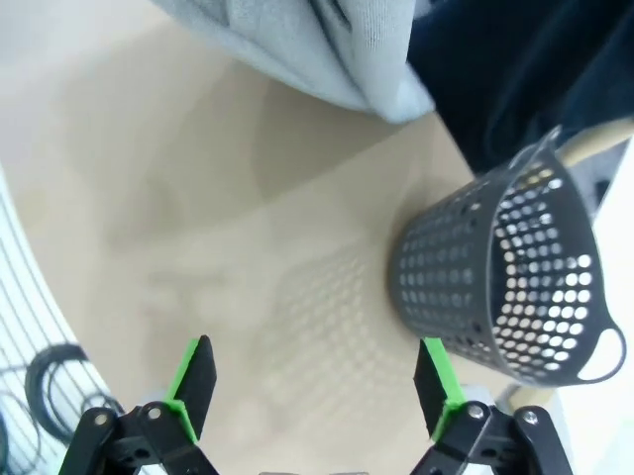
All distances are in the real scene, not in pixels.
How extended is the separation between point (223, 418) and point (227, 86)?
1.316 feet

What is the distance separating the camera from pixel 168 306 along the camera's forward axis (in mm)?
366

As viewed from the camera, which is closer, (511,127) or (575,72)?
(575,72)

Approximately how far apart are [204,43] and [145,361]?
40.3cm

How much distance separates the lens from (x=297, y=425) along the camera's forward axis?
1.317 ft

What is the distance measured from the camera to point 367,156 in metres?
0.47

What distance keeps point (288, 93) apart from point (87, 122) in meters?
0.26

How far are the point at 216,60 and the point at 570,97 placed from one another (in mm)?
477

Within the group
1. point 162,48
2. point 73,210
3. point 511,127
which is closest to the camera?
point 73,210

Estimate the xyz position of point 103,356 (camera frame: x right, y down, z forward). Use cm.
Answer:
(-23.4, 12.0, 33.4)

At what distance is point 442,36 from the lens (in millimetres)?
460

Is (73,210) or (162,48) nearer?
(73,210)

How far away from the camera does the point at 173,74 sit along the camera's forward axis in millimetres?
390

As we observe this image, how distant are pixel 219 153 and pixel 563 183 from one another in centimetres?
40.6

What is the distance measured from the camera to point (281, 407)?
15.63 inches

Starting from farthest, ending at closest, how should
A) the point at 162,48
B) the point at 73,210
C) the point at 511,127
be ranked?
the point at 511,127, the point at 162,48, the point at 73,210

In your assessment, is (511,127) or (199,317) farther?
(511,127)

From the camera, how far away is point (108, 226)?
0.35m

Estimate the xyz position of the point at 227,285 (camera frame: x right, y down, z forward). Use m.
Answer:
(-0.100, 0.042, 0.391)

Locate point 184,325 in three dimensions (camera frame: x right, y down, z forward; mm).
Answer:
(-145, 85, 370)

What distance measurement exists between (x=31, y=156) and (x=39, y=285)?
8.13 inches

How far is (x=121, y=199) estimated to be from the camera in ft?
1.17

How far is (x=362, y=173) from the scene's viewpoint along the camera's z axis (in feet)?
1.52
